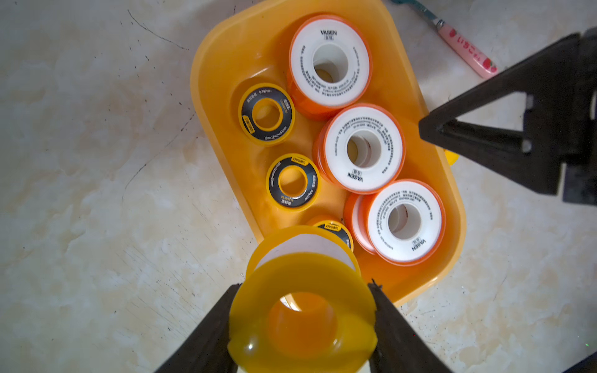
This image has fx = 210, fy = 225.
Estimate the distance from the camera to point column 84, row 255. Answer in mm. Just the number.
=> 201
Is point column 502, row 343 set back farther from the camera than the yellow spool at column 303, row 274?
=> Yes.
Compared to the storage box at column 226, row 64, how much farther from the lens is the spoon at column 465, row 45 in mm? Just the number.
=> 54
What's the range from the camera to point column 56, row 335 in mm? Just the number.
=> 202
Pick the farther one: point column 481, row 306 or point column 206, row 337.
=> point column 481, row 306
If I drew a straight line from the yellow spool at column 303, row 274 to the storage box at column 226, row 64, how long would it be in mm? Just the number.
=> 166
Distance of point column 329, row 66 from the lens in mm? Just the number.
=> 190
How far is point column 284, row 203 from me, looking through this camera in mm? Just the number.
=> 202
